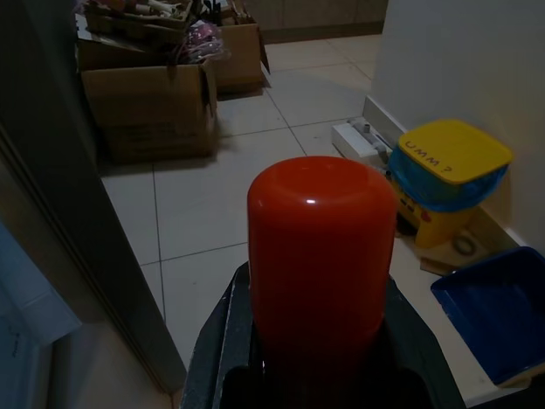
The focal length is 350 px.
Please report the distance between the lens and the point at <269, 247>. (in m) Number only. 0.062
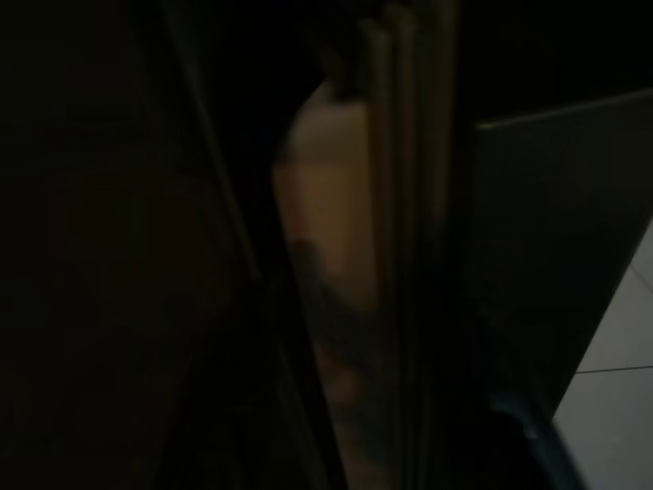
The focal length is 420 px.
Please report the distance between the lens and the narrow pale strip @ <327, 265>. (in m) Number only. 0.100
